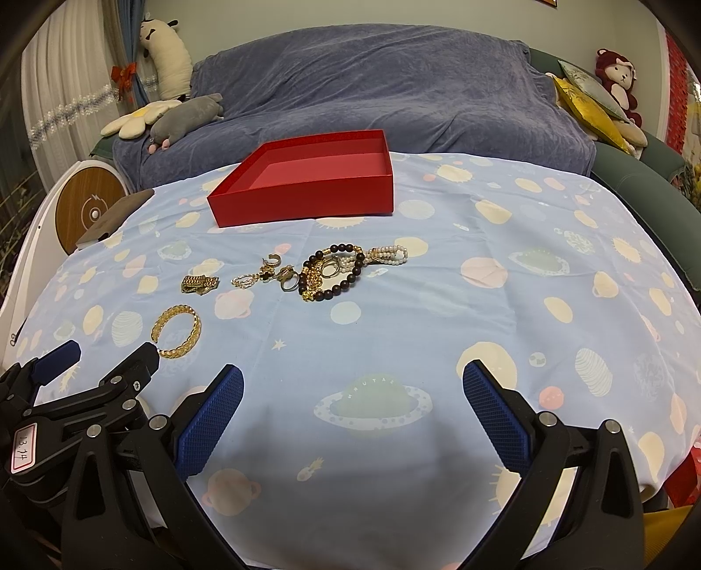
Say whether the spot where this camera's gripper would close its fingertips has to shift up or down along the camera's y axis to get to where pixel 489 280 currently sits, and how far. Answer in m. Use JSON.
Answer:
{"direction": "up", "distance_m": 0.041}

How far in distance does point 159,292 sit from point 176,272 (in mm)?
33

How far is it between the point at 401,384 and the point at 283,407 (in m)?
0.08

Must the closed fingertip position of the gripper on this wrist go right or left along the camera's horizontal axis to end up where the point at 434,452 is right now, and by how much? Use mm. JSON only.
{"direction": "right", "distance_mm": 49}

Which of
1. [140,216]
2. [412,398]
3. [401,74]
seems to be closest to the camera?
[412,398]

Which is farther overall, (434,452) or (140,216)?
(140,216)

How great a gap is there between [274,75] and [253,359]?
1.49m

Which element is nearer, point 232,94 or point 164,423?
point 164,423

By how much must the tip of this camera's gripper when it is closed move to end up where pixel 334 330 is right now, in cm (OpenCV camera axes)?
(-1.3, -0.1, 7.6)

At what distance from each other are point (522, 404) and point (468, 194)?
1.035ft

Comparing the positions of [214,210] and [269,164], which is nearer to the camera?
[214,210]

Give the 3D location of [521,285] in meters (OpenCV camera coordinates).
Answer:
(0.161, 0.001, 0.220)

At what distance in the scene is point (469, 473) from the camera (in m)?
0.12

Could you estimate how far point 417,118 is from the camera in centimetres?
79.1

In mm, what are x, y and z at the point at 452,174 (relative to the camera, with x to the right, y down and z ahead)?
(169, -182, 399)

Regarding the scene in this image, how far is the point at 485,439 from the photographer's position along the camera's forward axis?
13.3cm

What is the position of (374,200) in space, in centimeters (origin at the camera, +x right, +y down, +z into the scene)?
(2.7, -9.8, 30.2)

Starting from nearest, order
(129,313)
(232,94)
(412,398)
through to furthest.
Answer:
(412,398) → (129,313) → (232,94)

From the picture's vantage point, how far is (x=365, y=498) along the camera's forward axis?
11.8cm

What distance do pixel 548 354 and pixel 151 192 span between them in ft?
2.57

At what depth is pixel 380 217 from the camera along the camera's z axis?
0.32 m

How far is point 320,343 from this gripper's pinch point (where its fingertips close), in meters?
0.07

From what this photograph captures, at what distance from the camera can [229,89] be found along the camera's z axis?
1.15m

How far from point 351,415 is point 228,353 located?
0.355 ft

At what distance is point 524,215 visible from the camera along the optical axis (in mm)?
304

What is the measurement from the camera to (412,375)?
0.17 meters

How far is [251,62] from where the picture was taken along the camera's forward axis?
3.561ft
